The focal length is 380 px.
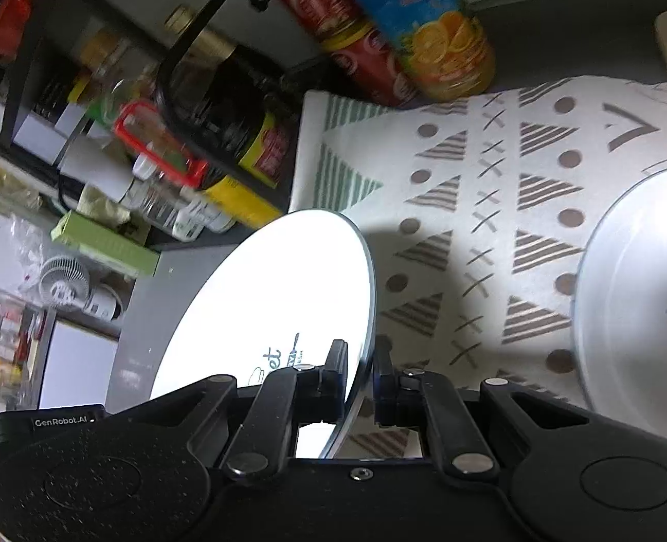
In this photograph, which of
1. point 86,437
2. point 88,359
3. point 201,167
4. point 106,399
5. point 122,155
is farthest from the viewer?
point 88,359

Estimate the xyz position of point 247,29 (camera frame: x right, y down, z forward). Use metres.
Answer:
(-0.087, -0.233, 0.312)

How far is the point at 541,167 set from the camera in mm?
231

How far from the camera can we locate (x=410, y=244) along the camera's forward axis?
0.278m

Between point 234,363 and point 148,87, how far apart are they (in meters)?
0.207

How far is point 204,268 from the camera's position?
0.456 metres

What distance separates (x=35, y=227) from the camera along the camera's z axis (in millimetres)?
1083

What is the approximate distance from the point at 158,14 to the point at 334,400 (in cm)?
45.6

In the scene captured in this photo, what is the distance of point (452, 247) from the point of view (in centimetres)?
25.4

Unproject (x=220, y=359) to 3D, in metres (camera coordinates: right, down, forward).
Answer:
(-0.065, 0.051, 0.210)

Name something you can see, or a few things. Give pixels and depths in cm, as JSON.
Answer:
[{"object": "patterned mat", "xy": [479, 209], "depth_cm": 25.2}]

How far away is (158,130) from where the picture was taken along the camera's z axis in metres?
0.267

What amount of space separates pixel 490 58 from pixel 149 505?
0.350 meters

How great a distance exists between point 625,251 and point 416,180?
173 millimetres

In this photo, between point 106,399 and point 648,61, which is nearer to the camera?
point 648,61

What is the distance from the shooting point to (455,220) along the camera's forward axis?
0.259 m

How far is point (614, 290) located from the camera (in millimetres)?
168

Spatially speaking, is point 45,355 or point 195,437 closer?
point 195,437
